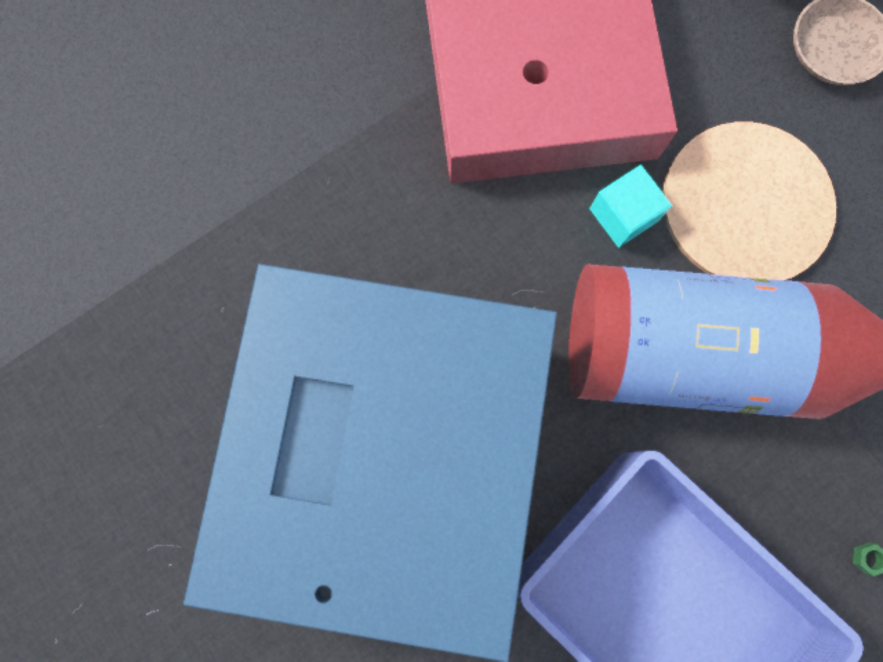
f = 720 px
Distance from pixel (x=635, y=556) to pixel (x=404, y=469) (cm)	13.5
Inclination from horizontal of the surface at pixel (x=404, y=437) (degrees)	0
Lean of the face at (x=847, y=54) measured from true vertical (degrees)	90
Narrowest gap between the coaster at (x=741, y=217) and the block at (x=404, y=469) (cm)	9.1
